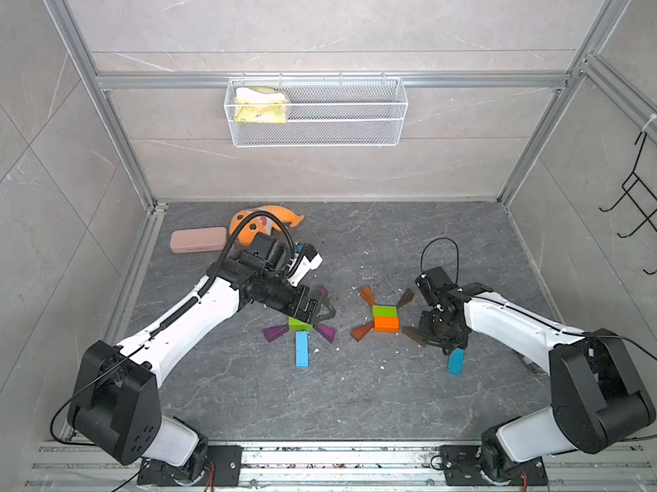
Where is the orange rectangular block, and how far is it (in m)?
(382, 324), 0.917 m
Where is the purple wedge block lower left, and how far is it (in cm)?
(271, 333), 91.9 cm
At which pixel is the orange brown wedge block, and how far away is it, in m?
(365, 293), 0.988 m
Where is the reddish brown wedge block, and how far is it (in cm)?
(358, 333), 91.2 cm
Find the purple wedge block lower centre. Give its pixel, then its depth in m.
(329, 333), 0.920 m
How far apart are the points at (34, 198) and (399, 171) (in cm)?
95.9
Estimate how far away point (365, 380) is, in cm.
86.0
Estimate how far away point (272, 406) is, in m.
0.828
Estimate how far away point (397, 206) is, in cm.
121.7
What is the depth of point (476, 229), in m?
1.163
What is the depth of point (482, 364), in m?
0.888
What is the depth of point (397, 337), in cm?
93.2
